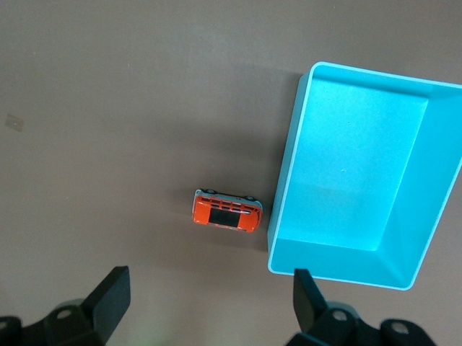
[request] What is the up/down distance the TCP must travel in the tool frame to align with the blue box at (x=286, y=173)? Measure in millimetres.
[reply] 34 mm up.
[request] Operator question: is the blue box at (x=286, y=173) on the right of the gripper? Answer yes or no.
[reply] Yes.
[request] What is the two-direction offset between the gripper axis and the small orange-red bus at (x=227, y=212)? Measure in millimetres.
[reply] 4 mm to the right; 39 mm down.
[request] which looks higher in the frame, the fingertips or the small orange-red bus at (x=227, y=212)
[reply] The small orange-red bus at (x=227, y=212).
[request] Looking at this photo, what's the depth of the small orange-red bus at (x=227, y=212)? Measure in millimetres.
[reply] 465 mm.
